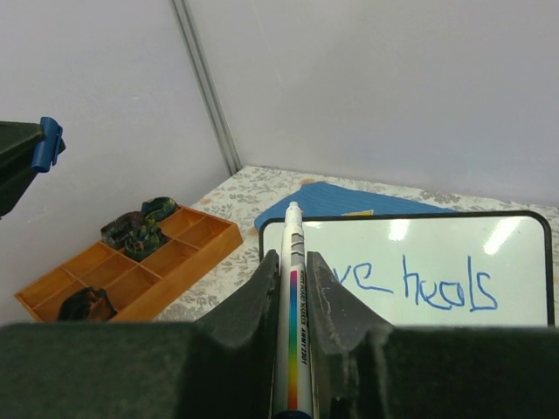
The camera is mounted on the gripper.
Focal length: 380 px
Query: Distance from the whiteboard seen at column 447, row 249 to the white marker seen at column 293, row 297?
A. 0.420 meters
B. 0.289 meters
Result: B. 0.289 meters
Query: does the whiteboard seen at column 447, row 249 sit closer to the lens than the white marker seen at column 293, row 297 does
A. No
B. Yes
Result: A. No
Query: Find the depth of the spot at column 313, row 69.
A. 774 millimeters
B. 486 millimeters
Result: A. 774 millimeters
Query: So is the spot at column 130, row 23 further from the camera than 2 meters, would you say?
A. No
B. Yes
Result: A. No
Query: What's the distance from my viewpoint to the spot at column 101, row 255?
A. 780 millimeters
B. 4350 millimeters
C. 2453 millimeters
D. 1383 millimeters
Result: A. 780 millimeters
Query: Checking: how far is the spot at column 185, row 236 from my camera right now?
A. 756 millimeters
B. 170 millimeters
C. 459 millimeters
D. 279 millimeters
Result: A. 756 millimeters
